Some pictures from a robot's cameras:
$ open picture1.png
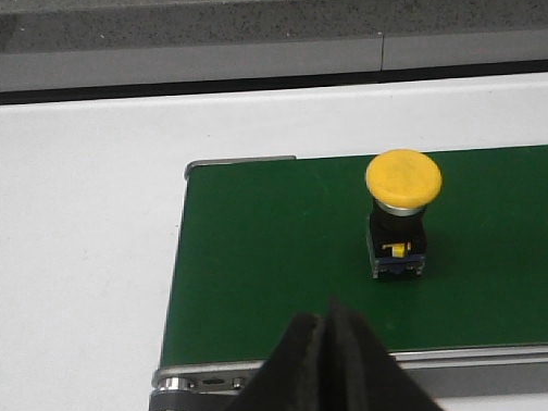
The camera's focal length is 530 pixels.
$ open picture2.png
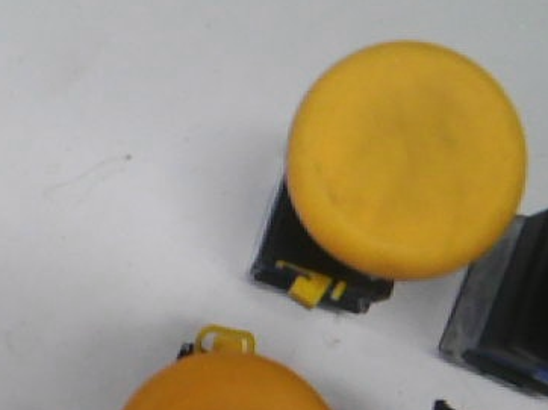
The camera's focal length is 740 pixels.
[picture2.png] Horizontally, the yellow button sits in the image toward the right.
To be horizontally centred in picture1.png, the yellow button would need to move left.
